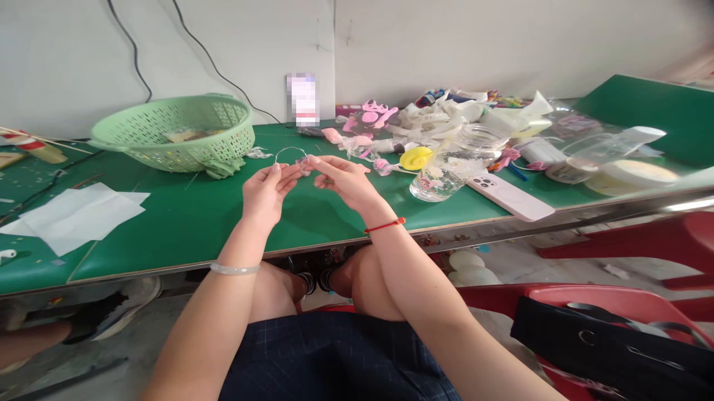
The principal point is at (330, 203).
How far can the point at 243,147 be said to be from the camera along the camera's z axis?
417mm

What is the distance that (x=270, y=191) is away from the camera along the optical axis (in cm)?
25.4

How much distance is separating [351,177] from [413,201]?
18.6cm

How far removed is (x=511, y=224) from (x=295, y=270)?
134.9 centimetres

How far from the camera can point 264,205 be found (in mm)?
244

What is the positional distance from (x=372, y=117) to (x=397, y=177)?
0.246 meters

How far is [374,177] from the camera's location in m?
0.402

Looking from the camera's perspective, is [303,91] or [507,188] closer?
[507,188]

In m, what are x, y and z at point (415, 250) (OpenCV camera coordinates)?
(0.111, 0.082, 0.232)

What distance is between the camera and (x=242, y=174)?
410 mm

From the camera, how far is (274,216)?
0.847 feet

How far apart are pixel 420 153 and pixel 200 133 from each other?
0.572 meters

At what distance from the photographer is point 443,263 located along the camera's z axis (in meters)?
0.976

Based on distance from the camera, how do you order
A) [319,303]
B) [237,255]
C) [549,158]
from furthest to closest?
[319,303] > [549,158] > [237,255]

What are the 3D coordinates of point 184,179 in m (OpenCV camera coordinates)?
(-0.329, -0.070, 0.396)

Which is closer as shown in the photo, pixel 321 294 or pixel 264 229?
pixel 264 229

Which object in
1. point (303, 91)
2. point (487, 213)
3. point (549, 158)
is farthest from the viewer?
point (303, 91)

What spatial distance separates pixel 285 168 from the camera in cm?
28.3

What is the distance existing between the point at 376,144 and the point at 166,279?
0.986 meters

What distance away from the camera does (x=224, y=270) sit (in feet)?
0.708

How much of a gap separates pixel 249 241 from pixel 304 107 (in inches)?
23.03

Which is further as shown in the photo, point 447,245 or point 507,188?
point 447,245

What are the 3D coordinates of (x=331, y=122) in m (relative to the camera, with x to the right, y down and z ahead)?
(0.000, -0.346, 0.573)
